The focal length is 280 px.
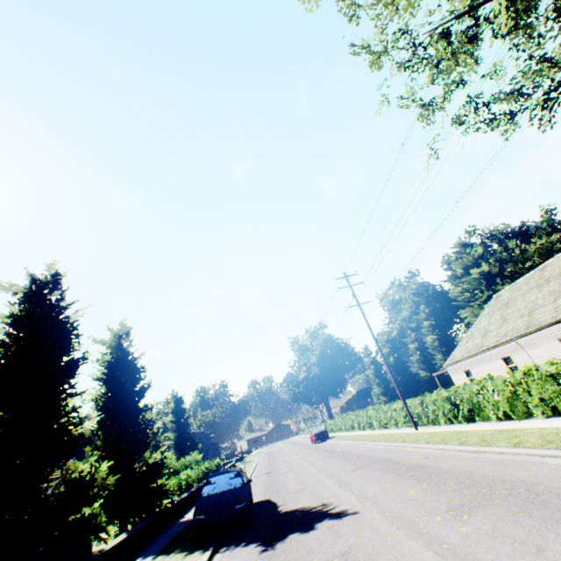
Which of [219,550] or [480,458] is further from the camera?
[480,458]

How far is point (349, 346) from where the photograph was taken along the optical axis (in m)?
76.6

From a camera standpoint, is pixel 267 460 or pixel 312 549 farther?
pixel 267 460

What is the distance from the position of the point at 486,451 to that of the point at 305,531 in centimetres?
621

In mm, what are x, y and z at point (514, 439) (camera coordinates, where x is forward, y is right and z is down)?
(8781, 7313, 4981)

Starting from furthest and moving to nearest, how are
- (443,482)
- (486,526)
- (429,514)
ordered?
1. (443,482)
2. (429,514)
3. (486,526)

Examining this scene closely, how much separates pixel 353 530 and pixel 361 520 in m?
0.55

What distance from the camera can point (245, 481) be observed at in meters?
11.2

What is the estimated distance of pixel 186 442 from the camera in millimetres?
53250

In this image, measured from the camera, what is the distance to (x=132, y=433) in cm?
1469

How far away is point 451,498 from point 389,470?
4.79 m

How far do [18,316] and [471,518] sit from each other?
44.7ft

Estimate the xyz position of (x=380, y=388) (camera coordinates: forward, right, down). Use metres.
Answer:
(50.03, 17.90, 19.31)

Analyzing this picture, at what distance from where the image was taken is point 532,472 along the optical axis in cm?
627

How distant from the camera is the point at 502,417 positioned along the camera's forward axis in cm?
1208

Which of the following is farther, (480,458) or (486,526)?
(480,458)

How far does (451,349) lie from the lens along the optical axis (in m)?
54.0

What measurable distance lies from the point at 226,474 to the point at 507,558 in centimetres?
998

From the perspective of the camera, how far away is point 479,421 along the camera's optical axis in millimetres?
14305

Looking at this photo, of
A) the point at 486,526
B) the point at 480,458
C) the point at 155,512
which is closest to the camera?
the point at 486,526

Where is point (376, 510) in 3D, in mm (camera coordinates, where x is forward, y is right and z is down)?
(7047, 2411, 5781)

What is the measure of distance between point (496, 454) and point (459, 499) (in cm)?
338

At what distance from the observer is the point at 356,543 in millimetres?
5699
